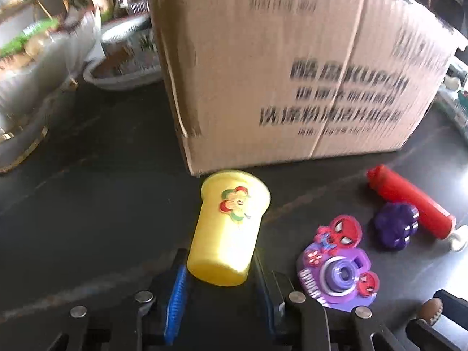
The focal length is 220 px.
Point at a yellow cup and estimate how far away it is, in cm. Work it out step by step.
Location: (236, 198)
Edge pixels: (208, 282), (242, 171)
Span in pixels = sqrt((242 - 208)**2 + (282 - 171)**2) = 116 px
Physical span ~ 6.5 cm
Depth = focal length * physical span / span in pixels = 220 * 6.5 / 116 = 12.3 cm
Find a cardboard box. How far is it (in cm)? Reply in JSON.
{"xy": [284, 58], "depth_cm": 9.6}
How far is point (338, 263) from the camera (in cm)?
11.0
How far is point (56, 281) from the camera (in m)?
0.133
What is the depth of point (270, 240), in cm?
14.8
